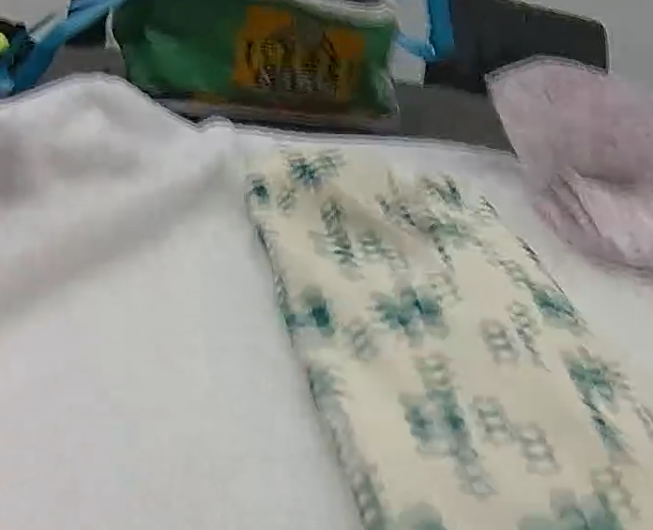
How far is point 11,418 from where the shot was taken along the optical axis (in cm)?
23.8

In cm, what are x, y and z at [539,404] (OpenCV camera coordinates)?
(8.5, 5.5, 26.8)

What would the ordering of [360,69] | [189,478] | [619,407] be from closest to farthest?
[189,478]
[619,407]
[360,69]

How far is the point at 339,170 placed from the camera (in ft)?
1.416

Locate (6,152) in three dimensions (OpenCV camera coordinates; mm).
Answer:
(-186, -73, 376)

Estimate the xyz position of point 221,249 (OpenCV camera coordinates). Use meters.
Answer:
(-0.059, -0.009, 0.393)

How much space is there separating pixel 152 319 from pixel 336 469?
12.1 centimetres

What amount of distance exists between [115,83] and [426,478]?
1.263 feet

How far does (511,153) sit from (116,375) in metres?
0.529

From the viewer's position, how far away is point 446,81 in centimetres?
165.0

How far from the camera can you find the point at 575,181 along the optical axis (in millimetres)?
513

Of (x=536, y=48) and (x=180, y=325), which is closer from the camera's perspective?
(x=180, y=325)

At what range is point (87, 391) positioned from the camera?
0.855 ft

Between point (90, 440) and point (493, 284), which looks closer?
point (90, 440)

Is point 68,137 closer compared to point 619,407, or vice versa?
point 619,407

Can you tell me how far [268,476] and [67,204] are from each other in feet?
0.682

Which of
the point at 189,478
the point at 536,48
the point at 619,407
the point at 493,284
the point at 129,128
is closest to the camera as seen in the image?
the point at 189,478

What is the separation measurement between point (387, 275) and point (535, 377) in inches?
3.83

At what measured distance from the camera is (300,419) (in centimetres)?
26.7

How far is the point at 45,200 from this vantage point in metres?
0.371

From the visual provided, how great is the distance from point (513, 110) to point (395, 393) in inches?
14.61

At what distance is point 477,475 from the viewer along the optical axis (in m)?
0.235

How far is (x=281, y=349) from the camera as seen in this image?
31.0cm
